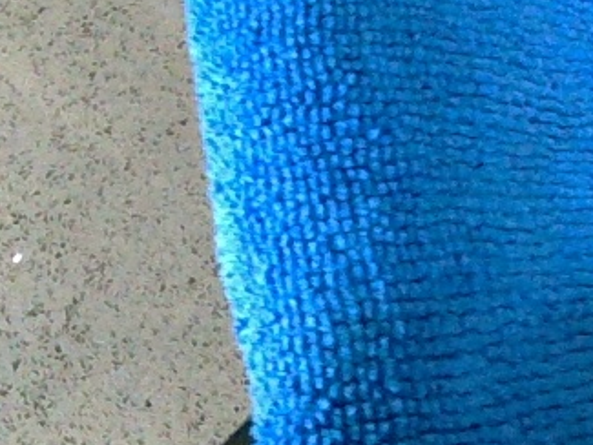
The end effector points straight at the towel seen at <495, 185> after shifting 0.2 cm to the right and 3.5 cm up.
